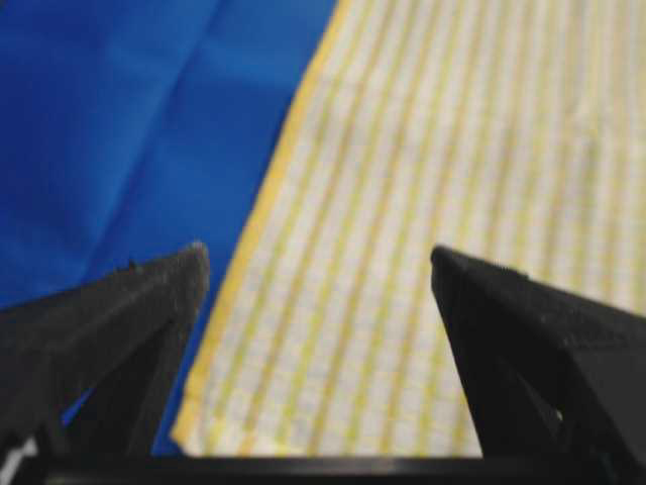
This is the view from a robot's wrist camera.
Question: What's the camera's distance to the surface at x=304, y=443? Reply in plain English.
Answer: In camera coordinates, the surface at x=304, y=443 has a depth of 25.4 centimetres.

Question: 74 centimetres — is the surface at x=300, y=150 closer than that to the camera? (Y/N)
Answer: Y.

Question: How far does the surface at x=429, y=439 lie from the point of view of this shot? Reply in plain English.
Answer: The estimated depth of the surface at x=429, y=439 from the camera is 25.3 centimetres.

